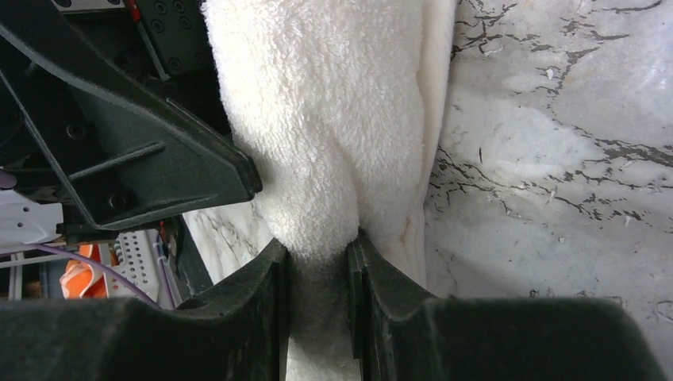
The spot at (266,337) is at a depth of 0.078 m.
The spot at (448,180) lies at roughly 0.137 m from the camera.
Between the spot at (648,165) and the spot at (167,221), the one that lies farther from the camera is the spot at (167,221).
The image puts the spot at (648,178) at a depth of 0.089 m.
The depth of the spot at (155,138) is 0.113 m.
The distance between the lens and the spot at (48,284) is 2.161 m.
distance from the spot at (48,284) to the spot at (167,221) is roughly 2.364 m
